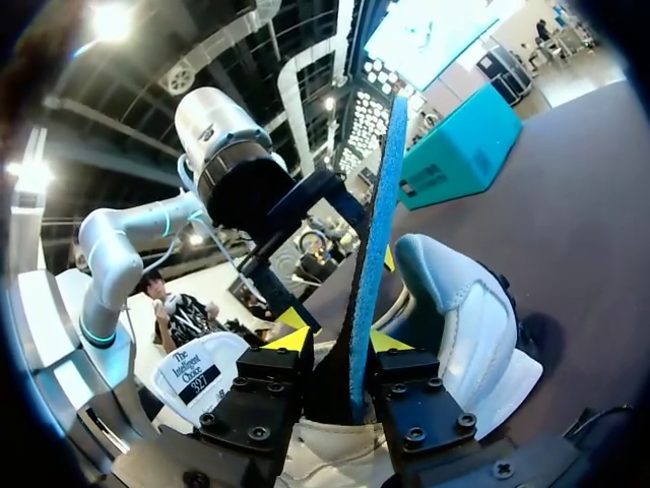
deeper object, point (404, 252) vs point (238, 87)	Point (238, 87).
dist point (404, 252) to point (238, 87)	609 cm.
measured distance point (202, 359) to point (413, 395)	12 cm.
